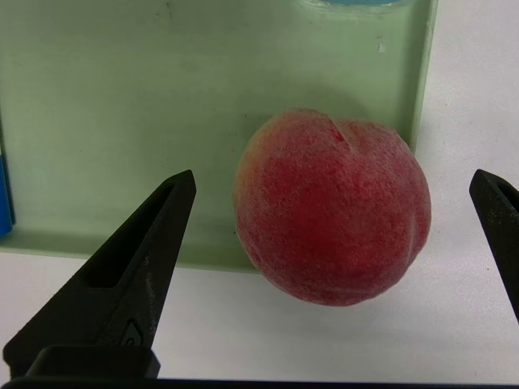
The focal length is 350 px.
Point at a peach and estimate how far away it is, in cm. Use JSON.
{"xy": [333, 198], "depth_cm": 10.4}
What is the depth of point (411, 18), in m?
0.14
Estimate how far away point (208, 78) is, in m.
0.15
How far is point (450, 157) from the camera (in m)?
0.16
